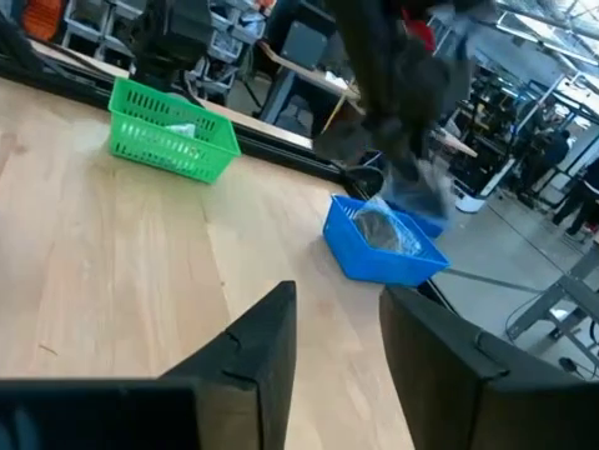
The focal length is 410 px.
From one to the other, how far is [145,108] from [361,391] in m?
0.427

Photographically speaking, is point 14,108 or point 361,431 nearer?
point 361,431

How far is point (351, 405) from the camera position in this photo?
329 millimetres

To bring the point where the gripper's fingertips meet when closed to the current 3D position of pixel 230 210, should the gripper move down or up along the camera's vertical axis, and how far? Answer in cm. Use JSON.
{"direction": "up", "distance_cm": 3.6}

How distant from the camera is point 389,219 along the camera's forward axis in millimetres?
541

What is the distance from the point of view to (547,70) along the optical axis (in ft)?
14.217

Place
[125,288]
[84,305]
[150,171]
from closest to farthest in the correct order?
1. [84,305]
2. [125,288]
3. [150,171]

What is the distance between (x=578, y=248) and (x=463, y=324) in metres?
5.513

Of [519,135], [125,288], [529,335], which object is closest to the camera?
[125,288]

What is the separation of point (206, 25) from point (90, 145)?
8.39 inches

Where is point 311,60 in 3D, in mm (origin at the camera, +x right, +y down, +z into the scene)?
(59, -826, 2044)

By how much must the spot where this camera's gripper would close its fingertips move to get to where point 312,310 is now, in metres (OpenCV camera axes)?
(0.003, 0.066, 0.295)

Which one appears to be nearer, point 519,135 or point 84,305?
point 84,305

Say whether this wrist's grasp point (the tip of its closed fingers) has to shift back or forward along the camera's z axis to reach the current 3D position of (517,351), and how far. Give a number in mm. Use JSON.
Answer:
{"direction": "back", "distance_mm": 43}

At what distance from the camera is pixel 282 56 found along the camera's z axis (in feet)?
6.463

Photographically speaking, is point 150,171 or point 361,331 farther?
point 150,171

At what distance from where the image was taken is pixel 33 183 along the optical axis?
35.0cm

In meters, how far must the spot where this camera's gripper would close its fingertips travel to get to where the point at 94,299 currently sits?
0.241

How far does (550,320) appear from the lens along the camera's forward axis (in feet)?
8.573

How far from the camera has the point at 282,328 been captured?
0.077 metres

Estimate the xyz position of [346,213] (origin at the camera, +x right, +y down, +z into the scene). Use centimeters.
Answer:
(5.6, -1.4, 49.2)

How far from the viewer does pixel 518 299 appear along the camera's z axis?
3089mm

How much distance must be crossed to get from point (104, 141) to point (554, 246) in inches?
201.53

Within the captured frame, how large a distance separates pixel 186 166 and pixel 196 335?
23.2 cm

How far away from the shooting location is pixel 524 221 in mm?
4786

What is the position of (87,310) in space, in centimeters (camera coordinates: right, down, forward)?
(-14.7, 5.9, 27.9)

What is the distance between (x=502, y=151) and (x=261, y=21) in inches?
114.26
